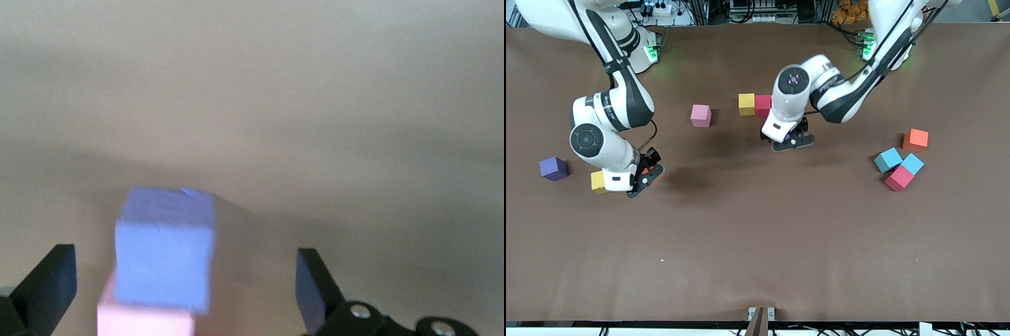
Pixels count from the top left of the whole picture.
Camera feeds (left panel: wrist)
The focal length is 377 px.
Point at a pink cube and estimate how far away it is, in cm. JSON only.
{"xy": [146, 330], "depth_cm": 25.6}
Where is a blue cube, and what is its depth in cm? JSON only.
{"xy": [165, 248], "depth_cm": 24.2}
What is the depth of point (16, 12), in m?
0.27
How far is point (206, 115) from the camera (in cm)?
28.1
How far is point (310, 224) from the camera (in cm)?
30.0
